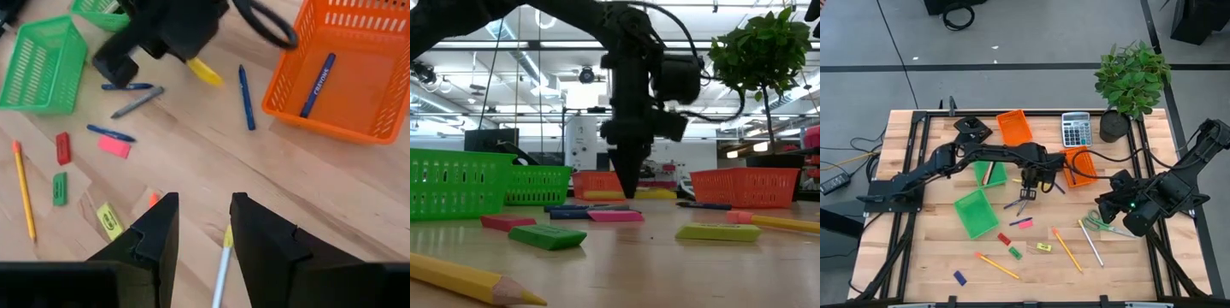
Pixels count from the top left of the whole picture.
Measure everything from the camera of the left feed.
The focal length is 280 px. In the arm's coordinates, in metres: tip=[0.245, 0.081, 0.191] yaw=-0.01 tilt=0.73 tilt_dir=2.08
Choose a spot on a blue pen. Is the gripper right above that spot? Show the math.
Blue pen: pixel (317, 84)
Where the gripper would land: (270, 220)
Offset right in the image ~ 0.062 m
Offset up in the image ~ 0.145 m
Image right, in the arm's axes = (cos(yaw), sin(yaw)) = (cos(-0.01), sin(-0.01)) = (1.000, -0.010)
Image up, in the arm's axes = (-sin(yaw), cos(yaw)) = (0.010, 1.000)
Move = offset right * image right + offset up * image up = 0.062 * (1.000, -0.010) + 0.145 * (0.010, 1.000) = (0.063, 0.144) m
New position = tip + move = (0.245, 0.081) + (0.063, 0.144) = (0.308, 0.225) m
Length of the move = sqrt(0.063**2 + 0.144**2) = 0.157 m
Lined up (within 0.02 m)? 0.157 >= 0.02, so no
